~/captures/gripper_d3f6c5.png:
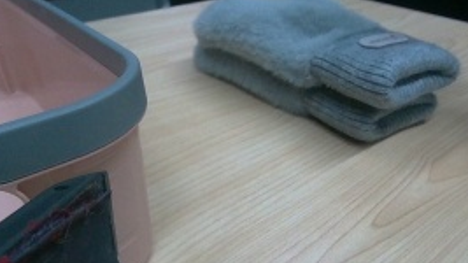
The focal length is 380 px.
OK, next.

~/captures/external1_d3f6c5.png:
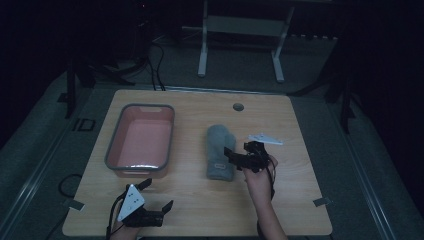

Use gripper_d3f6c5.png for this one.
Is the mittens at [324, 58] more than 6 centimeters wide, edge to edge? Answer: Yes.
